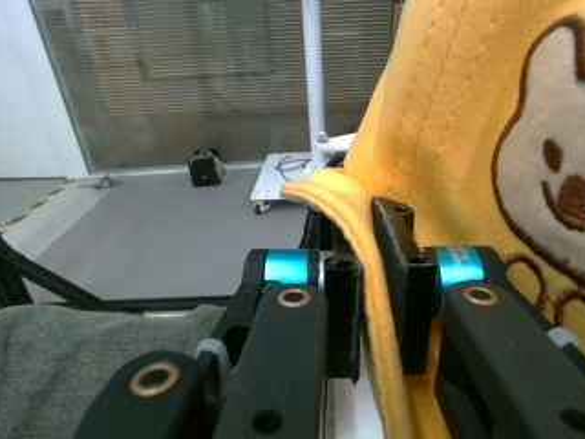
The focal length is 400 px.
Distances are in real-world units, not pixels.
A straight line from the point at <362, 77> to the point at <136, 235> would be 1.4 m long.
Seen from the camera, the point at <136, 235> lies at a depth of 1.8 m.
Weighing the point at <143, 110> against the point at <181, 328> for camera distance, the nearer is the point at <181, 328>.
The distance from the camera to the point at <362, 77> is 2.2 m.
Looking through the camera, the point at <267, 123> is about 2.3 m away.
The distance between the lens and the point at <291, 77> is 2.2 m.
The point at <353, 110> is at a depth of 2.3 m.
